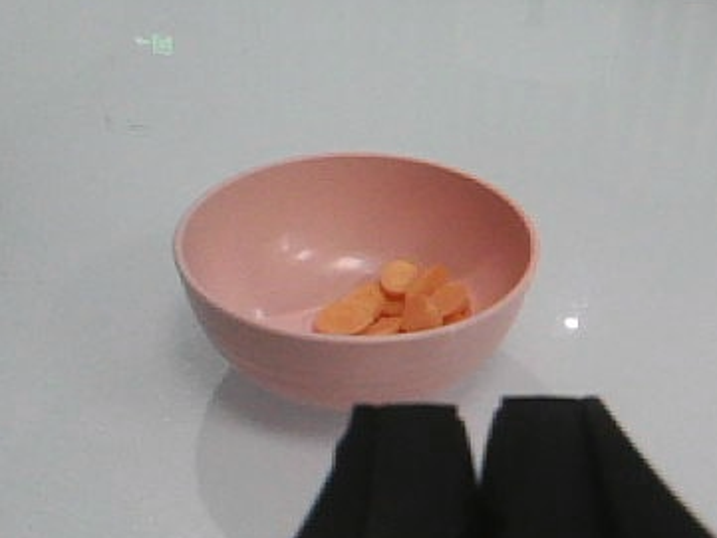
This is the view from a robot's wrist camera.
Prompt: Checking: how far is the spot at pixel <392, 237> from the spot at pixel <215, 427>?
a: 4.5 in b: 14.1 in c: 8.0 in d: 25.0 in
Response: a

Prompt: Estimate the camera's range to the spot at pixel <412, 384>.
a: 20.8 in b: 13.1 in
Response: b

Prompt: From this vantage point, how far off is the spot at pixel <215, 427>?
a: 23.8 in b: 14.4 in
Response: b

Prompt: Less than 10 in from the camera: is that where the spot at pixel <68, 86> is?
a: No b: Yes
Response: a

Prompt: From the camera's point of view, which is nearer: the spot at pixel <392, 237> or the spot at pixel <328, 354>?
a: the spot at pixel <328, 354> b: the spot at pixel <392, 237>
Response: a

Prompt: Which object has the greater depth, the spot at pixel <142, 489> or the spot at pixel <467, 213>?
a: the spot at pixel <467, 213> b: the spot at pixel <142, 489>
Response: a

